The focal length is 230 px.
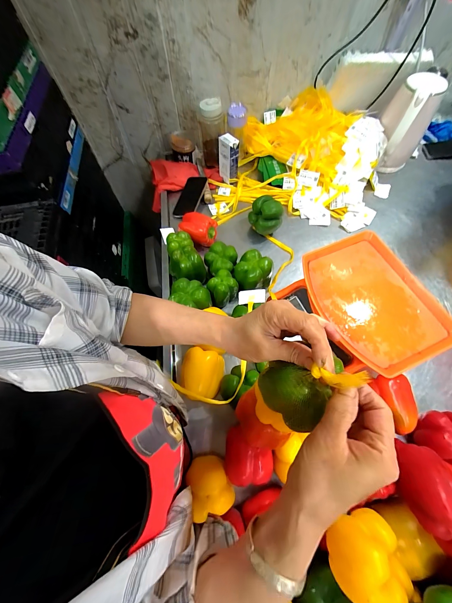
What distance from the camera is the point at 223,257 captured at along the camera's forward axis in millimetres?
603

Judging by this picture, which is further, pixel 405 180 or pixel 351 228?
pixel 405 180

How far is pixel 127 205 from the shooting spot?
1.029 m

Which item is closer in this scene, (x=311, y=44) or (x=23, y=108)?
(x=23, y=108)

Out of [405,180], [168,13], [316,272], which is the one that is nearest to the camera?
[316,272]

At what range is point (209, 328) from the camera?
292 mm

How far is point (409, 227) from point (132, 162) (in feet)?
3.205

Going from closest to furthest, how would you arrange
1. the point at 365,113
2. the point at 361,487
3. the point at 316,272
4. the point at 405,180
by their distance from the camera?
the point at 361,487
the point at 316,272
the point at 365,113
the point at 405,180

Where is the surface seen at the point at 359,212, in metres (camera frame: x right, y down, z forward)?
(0.403, -0.270, 0.710)

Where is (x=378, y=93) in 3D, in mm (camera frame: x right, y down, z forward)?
(478, -652, 736)

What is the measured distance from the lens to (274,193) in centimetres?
75.7

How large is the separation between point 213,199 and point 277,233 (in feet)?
0.779

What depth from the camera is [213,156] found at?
813 millimetres

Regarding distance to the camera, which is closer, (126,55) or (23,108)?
(23,108)

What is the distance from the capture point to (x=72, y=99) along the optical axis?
0.694 m

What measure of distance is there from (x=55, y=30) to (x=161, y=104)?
10.93 inches

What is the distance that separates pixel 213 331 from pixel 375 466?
7.49 inches

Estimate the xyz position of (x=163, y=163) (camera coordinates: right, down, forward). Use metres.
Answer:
(-0.195, -0.434, 0.737)

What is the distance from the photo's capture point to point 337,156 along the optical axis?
709 mm

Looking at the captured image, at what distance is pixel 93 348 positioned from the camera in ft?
0.744

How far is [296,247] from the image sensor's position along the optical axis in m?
0.689

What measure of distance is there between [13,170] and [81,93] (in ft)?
1.265

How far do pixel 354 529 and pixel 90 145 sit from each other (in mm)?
1156
